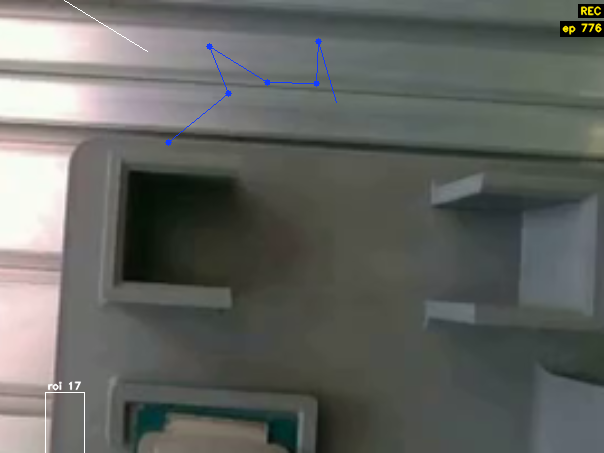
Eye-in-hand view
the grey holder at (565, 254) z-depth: 24.4 centimeters.
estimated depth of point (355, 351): 26.0 centimeters.
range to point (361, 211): 26.3 centimeters.
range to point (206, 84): 26.4 centimeters.
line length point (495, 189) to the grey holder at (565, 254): 3.0 centimeters.
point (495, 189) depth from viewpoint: 23.1 centimeters.
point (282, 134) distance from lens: 26.7 centimeters.
